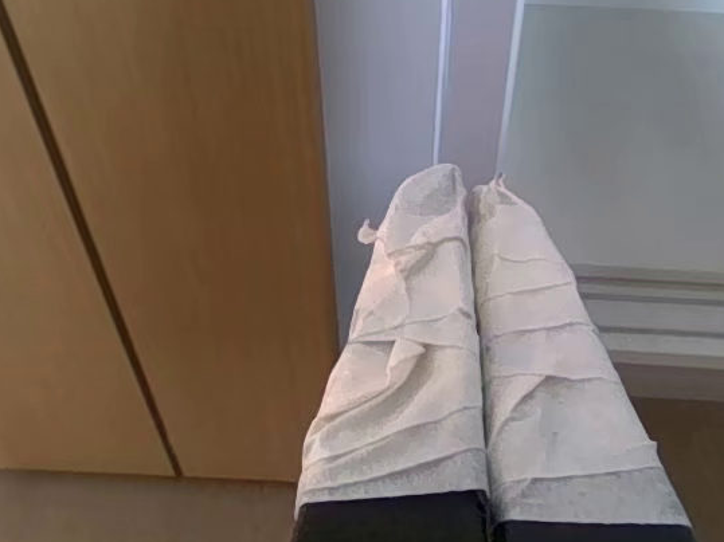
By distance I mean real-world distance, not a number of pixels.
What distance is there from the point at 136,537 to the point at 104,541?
0.100 ft

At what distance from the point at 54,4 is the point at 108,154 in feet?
0.34

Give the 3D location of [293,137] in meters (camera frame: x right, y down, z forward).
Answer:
(-0.037, -0.078, 0.497)

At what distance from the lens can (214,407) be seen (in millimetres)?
742

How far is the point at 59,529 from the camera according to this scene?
2.771 feet

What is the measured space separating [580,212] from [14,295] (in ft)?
1.97

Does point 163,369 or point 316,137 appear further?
point 163,369

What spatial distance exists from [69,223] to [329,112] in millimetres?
194

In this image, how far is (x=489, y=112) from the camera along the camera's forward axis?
2.016ft

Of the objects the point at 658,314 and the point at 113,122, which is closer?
the point at 113,122

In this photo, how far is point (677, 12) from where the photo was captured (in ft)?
3.98

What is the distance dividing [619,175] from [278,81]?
2.096 ft

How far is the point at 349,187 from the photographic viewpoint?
2.235 feet

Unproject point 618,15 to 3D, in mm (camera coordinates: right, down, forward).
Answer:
(367, -364, 1209)

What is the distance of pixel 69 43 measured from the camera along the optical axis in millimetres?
453

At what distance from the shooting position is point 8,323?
0.66 metres

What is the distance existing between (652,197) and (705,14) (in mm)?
395

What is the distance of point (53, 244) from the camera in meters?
0.58

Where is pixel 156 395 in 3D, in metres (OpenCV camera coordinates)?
(-0.168, 0.101, 0.730)

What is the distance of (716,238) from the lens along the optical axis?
945mm
